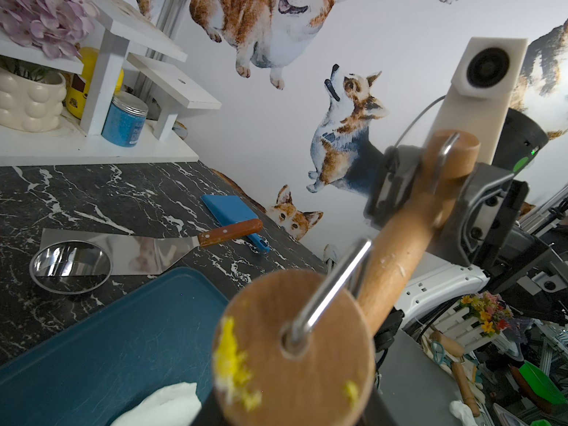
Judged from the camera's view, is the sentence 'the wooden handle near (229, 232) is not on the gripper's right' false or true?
true
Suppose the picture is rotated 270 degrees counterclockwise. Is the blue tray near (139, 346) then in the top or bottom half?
top
